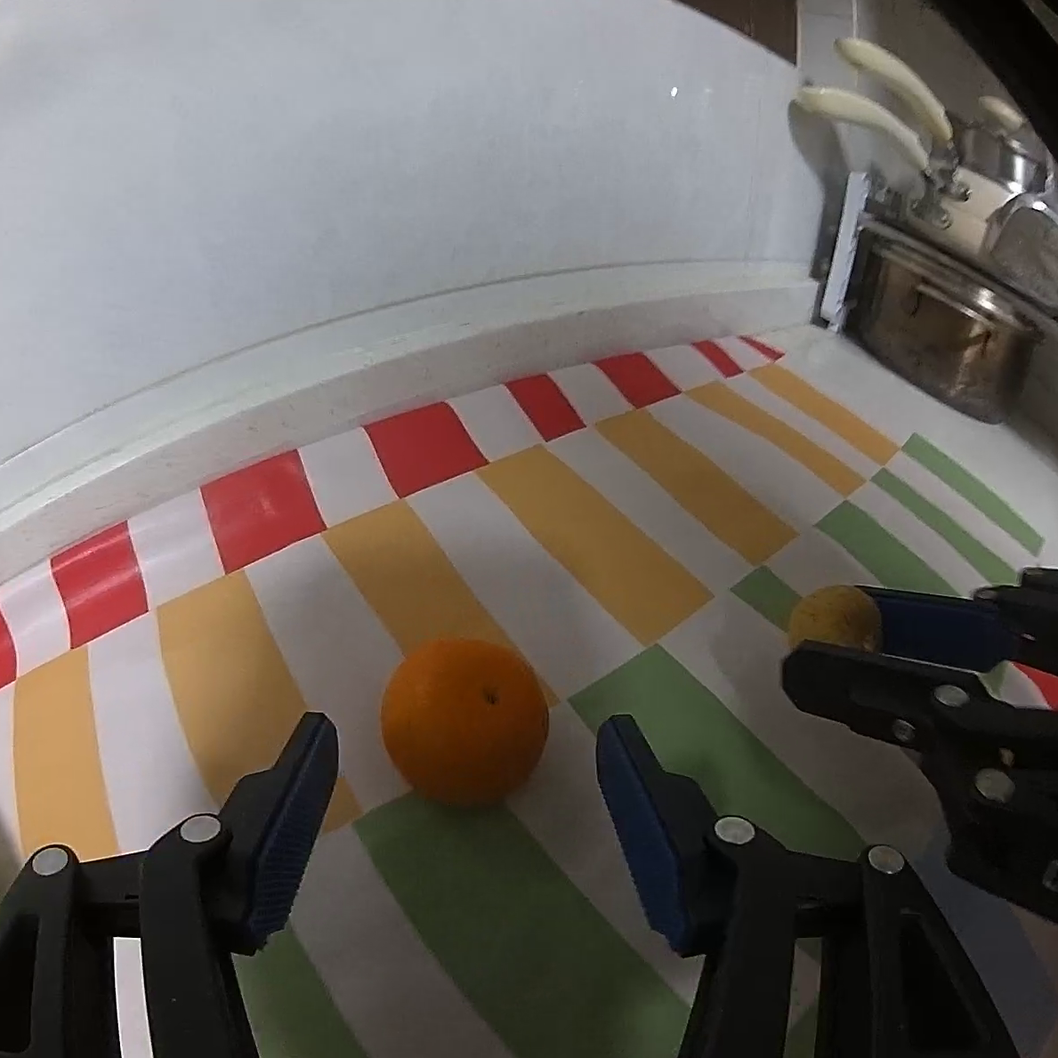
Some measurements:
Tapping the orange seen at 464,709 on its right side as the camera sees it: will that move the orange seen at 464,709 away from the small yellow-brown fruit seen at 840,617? yes
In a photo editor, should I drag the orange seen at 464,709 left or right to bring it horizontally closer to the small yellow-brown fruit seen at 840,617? right
